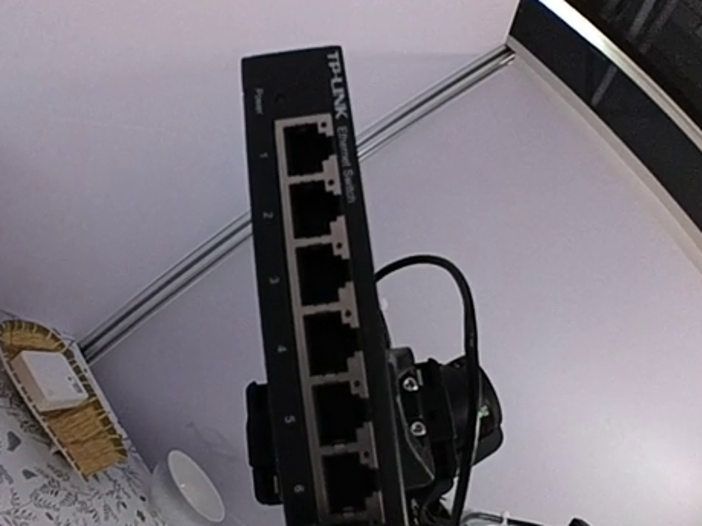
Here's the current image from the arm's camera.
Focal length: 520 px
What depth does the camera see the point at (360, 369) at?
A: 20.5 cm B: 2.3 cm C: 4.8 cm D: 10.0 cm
D
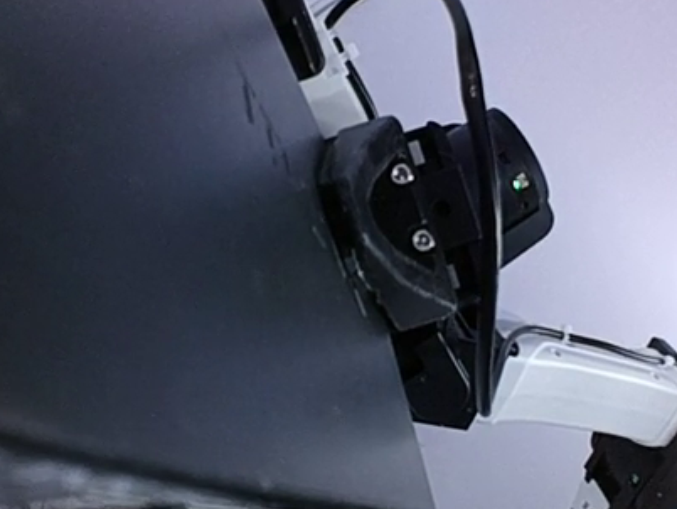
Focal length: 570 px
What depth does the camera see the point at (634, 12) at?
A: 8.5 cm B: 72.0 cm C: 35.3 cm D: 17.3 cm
B
